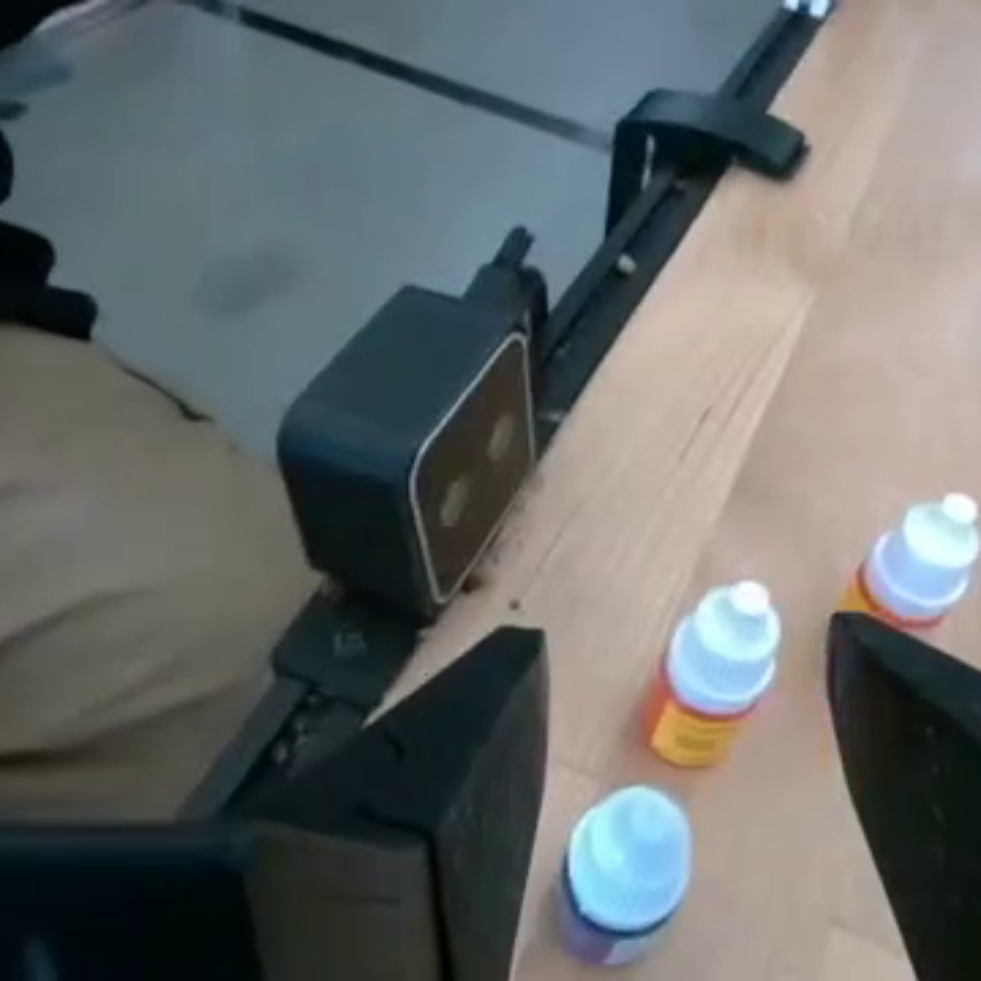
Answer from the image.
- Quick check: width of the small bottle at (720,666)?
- 0.7 in
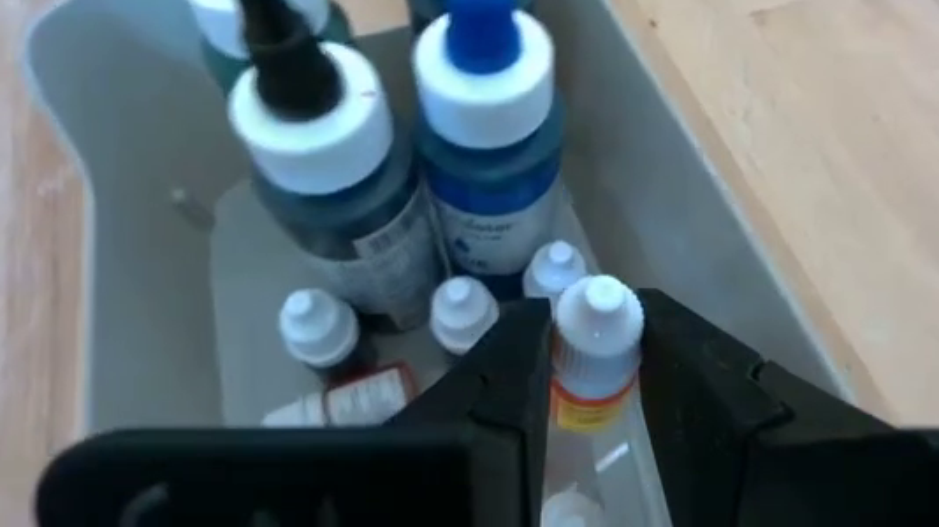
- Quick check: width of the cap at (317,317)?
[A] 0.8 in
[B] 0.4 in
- [A] 0.8 in
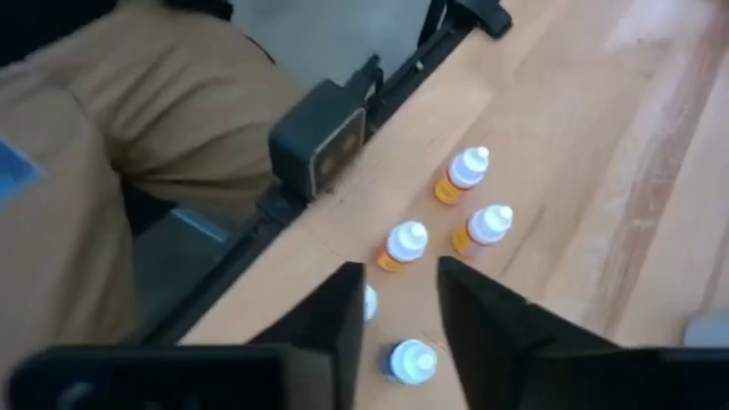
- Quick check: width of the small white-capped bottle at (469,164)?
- 0.7 in
